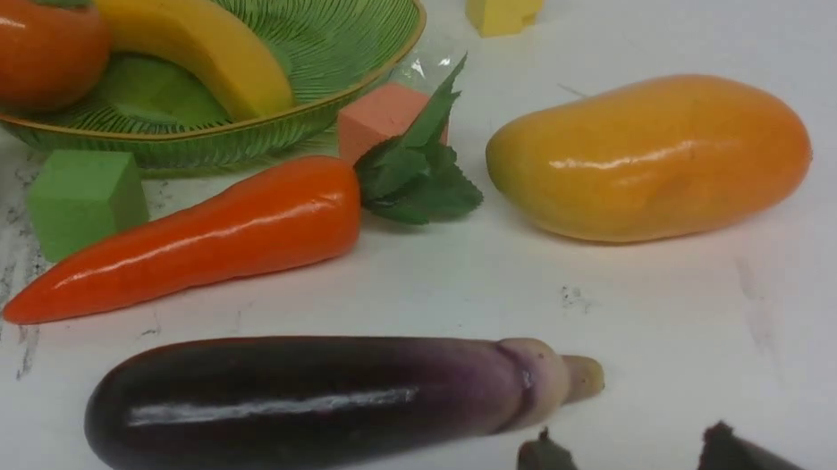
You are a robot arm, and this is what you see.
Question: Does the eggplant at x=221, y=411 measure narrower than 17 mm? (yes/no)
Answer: no

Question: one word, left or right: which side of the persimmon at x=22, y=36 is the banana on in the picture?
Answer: right

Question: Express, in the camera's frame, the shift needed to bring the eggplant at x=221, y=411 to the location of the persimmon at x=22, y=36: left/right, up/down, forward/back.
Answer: 107 mm to the left; 154 mm up; 137 mm forward

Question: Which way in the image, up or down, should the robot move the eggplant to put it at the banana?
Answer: up

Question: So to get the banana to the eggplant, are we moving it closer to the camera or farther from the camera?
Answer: closer

